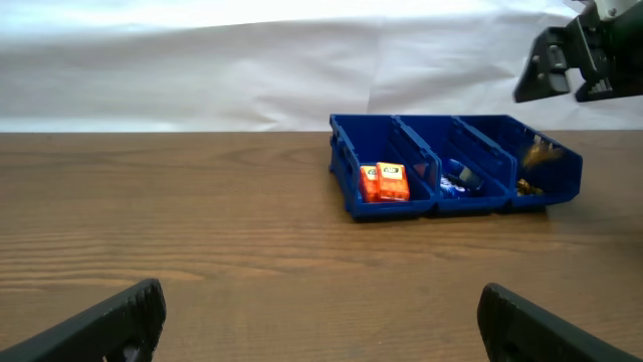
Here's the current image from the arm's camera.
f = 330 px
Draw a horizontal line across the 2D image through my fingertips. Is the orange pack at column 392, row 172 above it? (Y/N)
Y
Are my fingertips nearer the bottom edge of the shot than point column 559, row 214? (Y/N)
Y
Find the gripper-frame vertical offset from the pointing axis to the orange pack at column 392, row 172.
3.8 inches down
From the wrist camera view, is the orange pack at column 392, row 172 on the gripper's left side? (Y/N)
N
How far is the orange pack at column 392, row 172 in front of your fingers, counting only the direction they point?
About 11.9 inches
